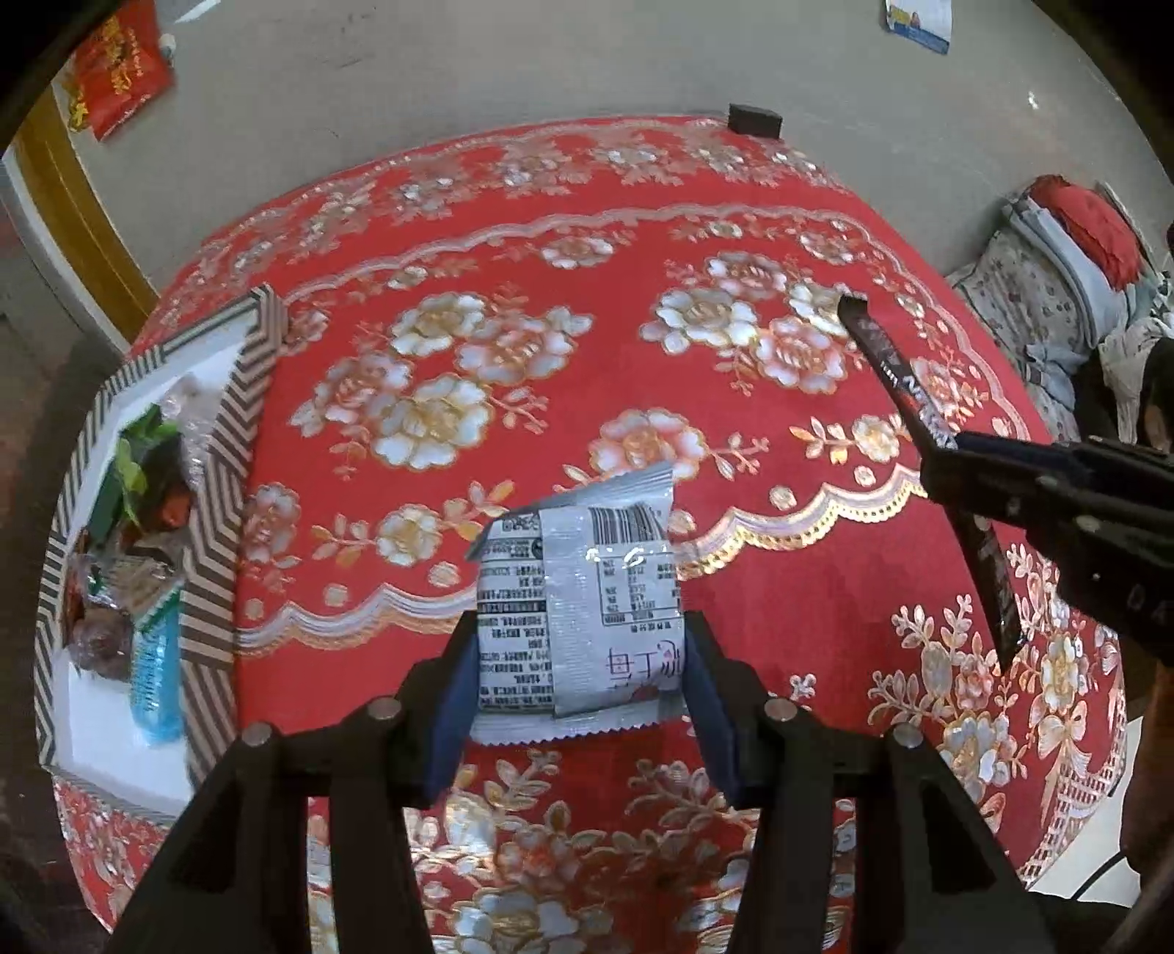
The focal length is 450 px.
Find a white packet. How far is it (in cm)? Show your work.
Location: (580, 627)
Edge pixels: (479, 612), (678, 597)
Apparent size = sqrt((678 - 479)^2 + (612 - 597)^2) = 200 px
Physical size: about 4.9 cm
Distance = focal length * physical size / apparent size = 450 * 4.9 / 200 = 11.0 cm
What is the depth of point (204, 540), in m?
0.153
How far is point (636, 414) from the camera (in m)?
0.208
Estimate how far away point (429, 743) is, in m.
0.070
